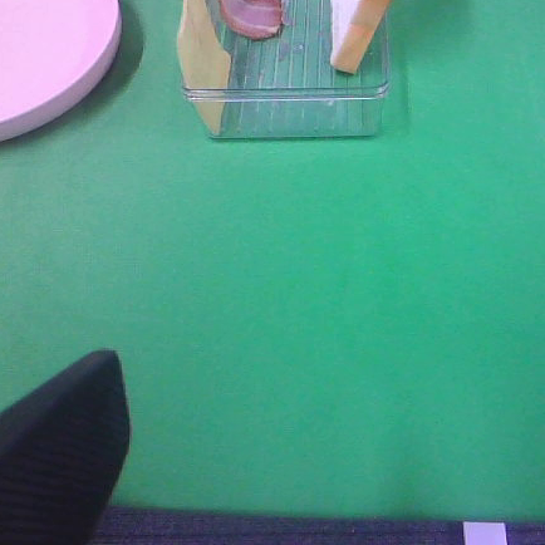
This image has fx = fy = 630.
Is the bacon strip at pixel (251, 16) less than 23cm from where the fingers end? Answer in JSON. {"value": false}
